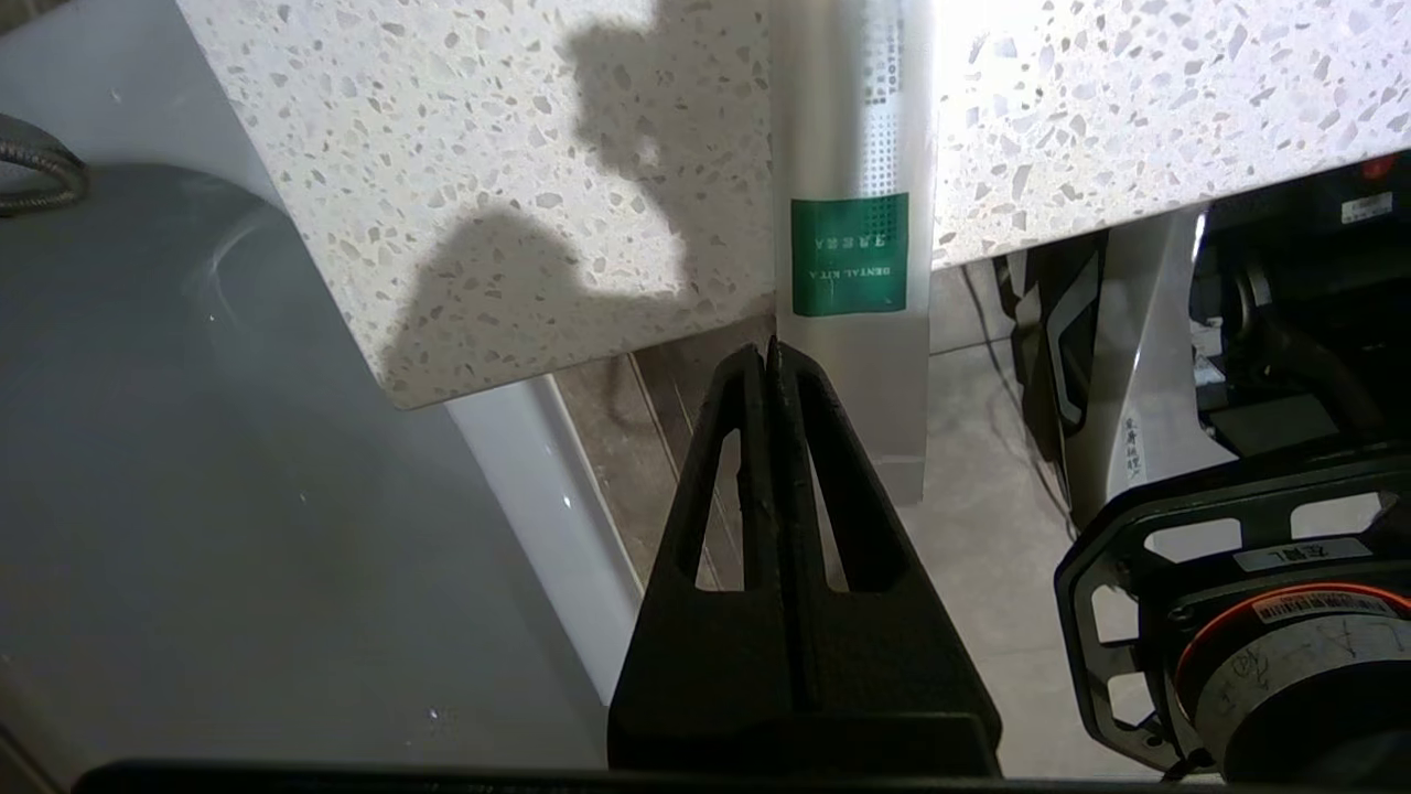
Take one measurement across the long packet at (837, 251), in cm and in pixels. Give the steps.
Physical size ≈ 3.7 cm
Edges: (776, 252), (932, 251)
Apparent size = √((932 - 776)² + (252 - 251)²) = 156 px
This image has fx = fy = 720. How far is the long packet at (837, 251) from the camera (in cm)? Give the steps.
Distance from the camera = focal length · physical size / apparent size = 720 · 3.7 / 156 = 17.1 cm
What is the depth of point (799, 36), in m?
0.155
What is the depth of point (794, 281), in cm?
17.5
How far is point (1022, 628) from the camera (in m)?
1.299
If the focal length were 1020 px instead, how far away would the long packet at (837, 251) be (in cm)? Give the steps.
Distance from the camera = focal length · physical size / apparent size = 1020 · 3.7 / 156 = 24.2 cm
